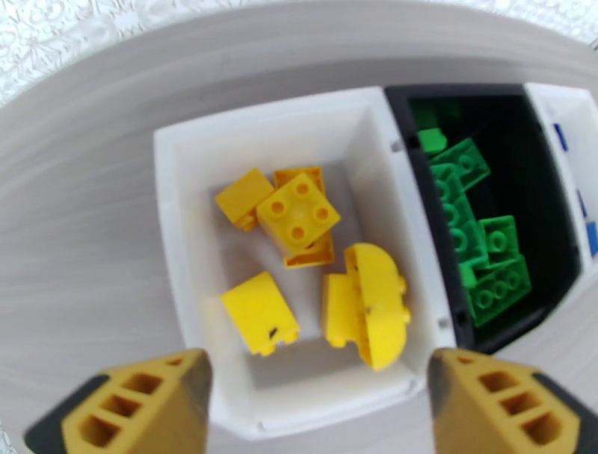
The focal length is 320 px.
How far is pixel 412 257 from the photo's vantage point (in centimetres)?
14.4

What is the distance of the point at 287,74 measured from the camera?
239 mm

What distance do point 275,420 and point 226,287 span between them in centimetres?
9.1

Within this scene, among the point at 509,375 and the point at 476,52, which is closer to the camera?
the point at 509,375

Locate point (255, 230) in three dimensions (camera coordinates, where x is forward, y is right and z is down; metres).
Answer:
(0.210, -0.038, 0.009)

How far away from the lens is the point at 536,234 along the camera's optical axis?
0.187 meters

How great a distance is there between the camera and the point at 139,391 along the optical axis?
5.7cm

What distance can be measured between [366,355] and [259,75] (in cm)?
22.0

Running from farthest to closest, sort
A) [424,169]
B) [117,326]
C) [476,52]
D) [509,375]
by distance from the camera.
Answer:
[476,52] → [117,326] → [424,169] → [509,375]

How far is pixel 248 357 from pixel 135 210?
13.4 cm

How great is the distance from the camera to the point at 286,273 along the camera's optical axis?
207mm

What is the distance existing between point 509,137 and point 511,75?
0.494 ft

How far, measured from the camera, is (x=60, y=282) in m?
0.188

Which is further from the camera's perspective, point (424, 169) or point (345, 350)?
point (345, 350)

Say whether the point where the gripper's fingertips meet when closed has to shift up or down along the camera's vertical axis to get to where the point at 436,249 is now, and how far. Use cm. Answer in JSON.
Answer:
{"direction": "up", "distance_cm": 3.3}

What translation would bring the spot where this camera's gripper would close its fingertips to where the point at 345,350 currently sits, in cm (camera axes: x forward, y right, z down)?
(11.0, 2.1, 4.3)

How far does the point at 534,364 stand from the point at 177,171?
32.7cm

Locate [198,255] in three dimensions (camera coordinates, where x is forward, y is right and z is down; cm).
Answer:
(14.5, -5.5, 1.8)

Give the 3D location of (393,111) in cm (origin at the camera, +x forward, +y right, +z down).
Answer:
(15.1, 4.2, -5.4)

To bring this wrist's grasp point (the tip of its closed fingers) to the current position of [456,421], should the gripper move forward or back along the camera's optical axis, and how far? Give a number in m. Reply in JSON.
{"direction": "back", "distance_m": 0.025}

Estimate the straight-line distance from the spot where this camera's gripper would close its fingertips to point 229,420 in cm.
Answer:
7.6

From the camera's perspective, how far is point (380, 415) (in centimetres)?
19.4

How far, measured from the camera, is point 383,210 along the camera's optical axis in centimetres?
17.2

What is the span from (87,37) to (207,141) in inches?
10.40

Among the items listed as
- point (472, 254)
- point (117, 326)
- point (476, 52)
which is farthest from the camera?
point (476, 52)

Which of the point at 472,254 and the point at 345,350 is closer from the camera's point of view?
the point at 472,254

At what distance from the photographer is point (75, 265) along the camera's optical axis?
0.633ft
